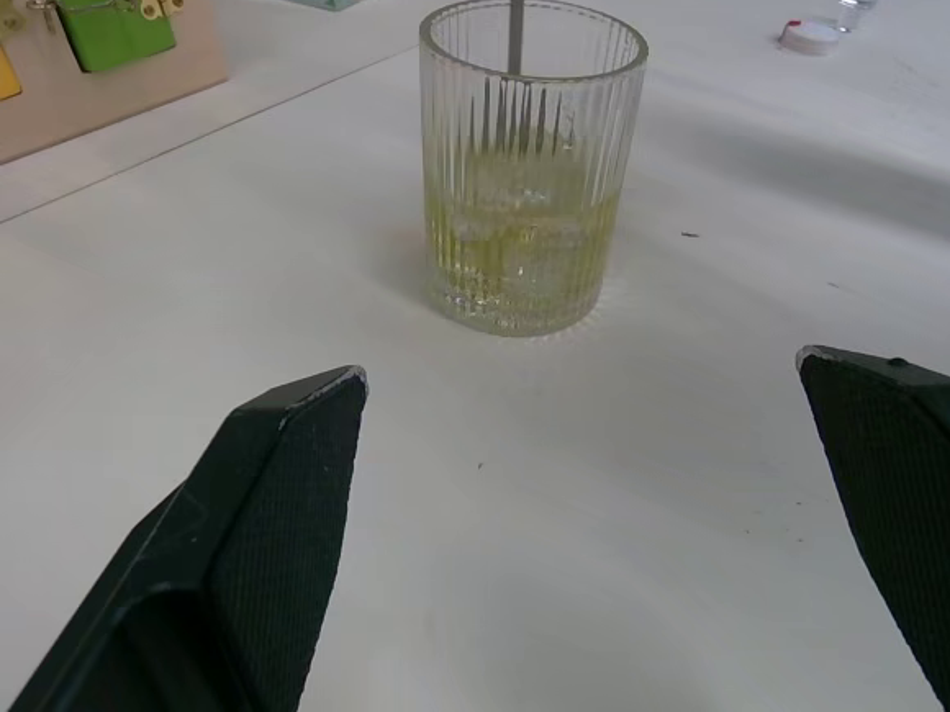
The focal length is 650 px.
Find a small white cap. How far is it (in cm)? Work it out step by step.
Position in the image: (806, 36)
Edge pixels: (783, 32), (837, 43)
Size in the image = √((837 - 783)² + (43 - 32)²) = 55 px
Physical size ≈ 3.8 cm
Distance from the camera = focal length · physical size / size in the image = 650 · 3.8 / 55 = 44.9 cm
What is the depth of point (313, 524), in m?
0.078
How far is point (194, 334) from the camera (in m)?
0.225
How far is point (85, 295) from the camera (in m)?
0.237
